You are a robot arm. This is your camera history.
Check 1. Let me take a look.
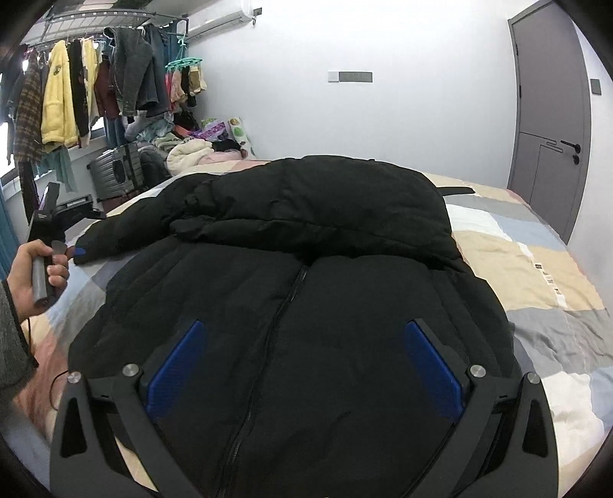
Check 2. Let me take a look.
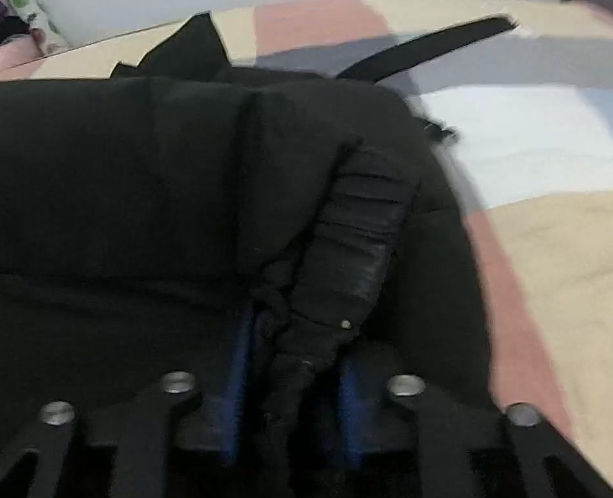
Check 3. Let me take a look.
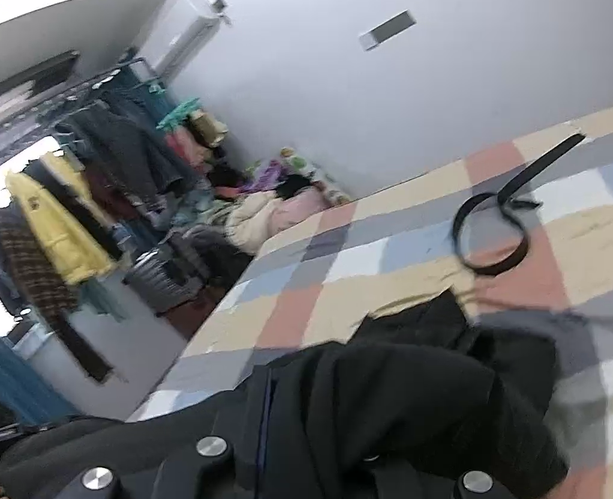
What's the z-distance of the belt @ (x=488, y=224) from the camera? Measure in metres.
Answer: 0.77 meters
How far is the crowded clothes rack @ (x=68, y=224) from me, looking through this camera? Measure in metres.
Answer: 1.40 meters
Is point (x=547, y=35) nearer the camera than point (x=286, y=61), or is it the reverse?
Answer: Point (x=547, y=35)
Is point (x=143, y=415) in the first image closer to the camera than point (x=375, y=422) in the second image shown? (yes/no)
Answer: Yes
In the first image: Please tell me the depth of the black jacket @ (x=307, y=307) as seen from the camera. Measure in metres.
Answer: 0.24 meters
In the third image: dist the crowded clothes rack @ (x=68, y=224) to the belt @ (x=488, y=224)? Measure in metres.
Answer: 1.61 meters
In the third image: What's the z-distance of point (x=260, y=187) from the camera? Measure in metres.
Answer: 2.50 meters
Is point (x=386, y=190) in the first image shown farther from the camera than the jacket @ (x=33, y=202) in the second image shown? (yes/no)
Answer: Yes
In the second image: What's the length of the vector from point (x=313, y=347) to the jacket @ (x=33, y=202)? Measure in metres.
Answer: 0.10 meters
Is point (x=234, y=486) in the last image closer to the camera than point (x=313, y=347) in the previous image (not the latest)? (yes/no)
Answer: Yes
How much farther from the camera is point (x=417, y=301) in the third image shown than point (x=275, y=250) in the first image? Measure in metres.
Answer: 0.40 meters
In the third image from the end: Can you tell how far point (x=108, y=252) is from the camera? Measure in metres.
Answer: 0.43 meters
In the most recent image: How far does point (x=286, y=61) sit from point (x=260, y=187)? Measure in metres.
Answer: 0.88 meters
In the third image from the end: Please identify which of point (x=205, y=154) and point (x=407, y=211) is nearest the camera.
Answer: Point (x=407, y=211)
